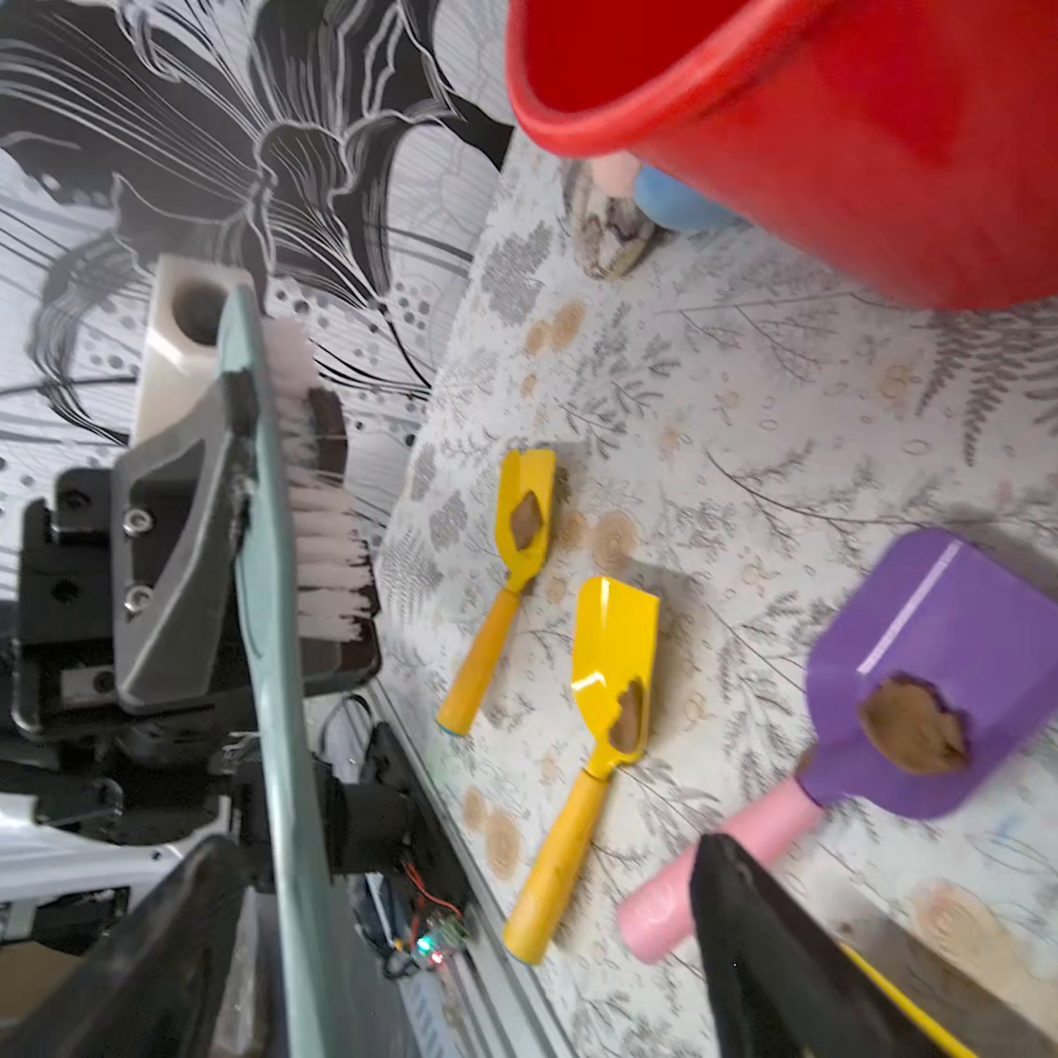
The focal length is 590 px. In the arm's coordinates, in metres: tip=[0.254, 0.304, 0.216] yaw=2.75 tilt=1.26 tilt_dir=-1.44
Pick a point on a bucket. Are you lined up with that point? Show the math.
Bucket: pixel (981, 152)
Going straight down, the gripper lands at: (1000, 881)
Error right in the picture ~ 0.087 m, after correcting for the viewing angle (in raw pixels, the point is left of the landing spot)
Error up in the picture ~ 0.151 m
Picture right, in the arm's axes = (cos(yaw), sin(yaw)) = (cos(2.75), sin(2.75)) = (-0.924, 0.382)
Picture up, in the arm's axes = (-sin(yaw), cos(yaw)) = (-0.382, -0.924)
Move = error right * picture right + error up * picture up = 0.087 * (-0.924, 0.382) + 0.151 * (-0.382, -0.924) = (-0.138, -0.106) m
New position = tip + move = (0.254, 0.304) + (-0.138, -0.106) = (0.116, 0.198) m
Distance to move = sqrt((-0.138)**2 + (-0.106)**2) = 0.174 m
Lined up (within 0.02 m)? 0.174 >= 0.02, so no
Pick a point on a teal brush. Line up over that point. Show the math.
Teal brush: pixel (317, 553)
Going straight down, the gripper lands at: (1000, 881)
Error right in the picture ~ -0.029 m
Error up in the picture ~ 0.059 m
Picture right, in the arm's axes = (cos(yaw), sin(yaw)) = (cos(2.75), sin(2.75)) = (-0.924, 0.382)
Picture up, in the arm's axes = (-sin(yaw), cos(yaw)) = (-0.382, -0.924)
Move = error right * picture right + error up * picture up = -0.029 * (-0.924, 0.382) + 0.059 * (-0.382, -0.924) = (0.004, -0.066) m
New position = tip + move = (0.254, 0.304) + (0.004, -0.066) = (0.258, 0.238) m
Distance to move = sqrt(0.004**2 + (-0.066)**2) = 0.066 m
Lined up already (within 0.02 m)? 0.066 >= 0.02, so no
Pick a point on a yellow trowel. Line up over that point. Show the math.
Yellow trowel: pixel (529, 468)
Going straight down, the gripper lands at: (1000, 881)
Error right in the picture ~ -0.190 m
Error up in the picture ~ 0.248 m
Picture right, in the arm's axes = (cos(yaw), sin(yaw)) = (cos(2.75), sin(2.75)) = (-0.924, 0.382)
Picture up, in the arm's axes = (-sin(yaw), cos(yaw)) = (-0.382, -0.924)
Move = error right * picture right + error up * picture up = -0.190 * (-0.924, 0.382) + 0.248 * (-0.382, -0.924) = (0.081, -0.302) m
New position = tip + move = (0.254, 0.304) + (0.081, -0.302) = (0.335, 0.002) m
Distance to move = sqrt(0.081**2 + (-0.302)**2) = 0.313 m
Lined up already (within 0.02 m)? 0.313 >= 0.02, so no
